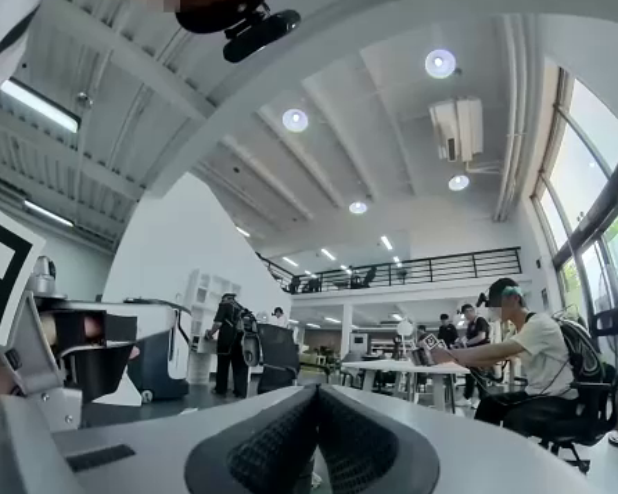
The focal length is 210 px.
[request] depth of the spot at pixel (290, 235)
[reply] I'd say 873.4cm.
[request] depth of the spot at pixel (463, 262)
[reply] I'd say 494.3cm.
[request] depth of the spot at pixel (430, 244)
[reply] I'd say 563.4cm.
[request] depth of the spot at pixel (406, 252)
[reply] I'd say 690.8cm.
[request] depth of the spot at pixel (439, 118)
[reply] I'd say 345.0cm.
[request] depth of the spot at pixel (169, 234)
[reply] I'd say 284.6cm.
